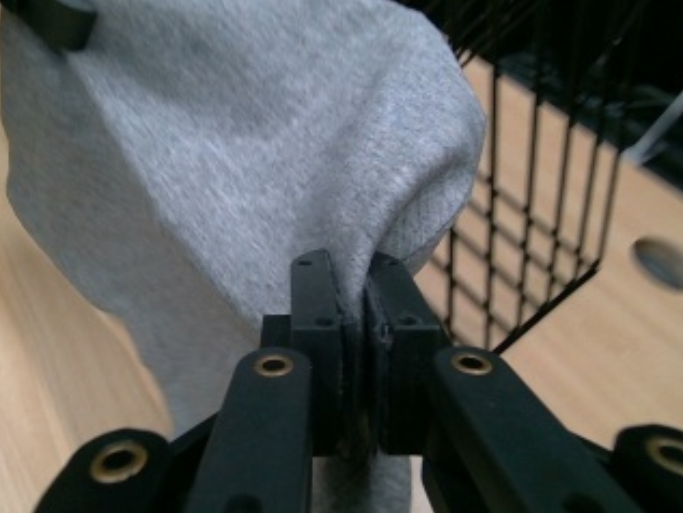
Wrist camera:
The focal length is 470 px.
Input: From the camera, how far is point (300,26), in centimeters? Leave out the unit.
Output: 13.6
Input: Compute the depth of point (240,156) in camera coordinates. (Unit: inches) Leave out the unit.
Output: 5.3
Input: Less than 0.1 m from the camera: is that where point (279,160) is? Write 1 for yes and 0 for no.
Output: 0
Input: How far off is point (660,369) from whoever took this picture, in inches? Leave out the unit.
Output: 11.8
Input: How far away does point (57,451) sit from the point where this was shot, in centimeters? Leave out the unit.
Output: 20.3
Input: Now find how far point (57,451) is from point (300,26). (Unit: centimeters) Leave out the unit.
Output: 20.7
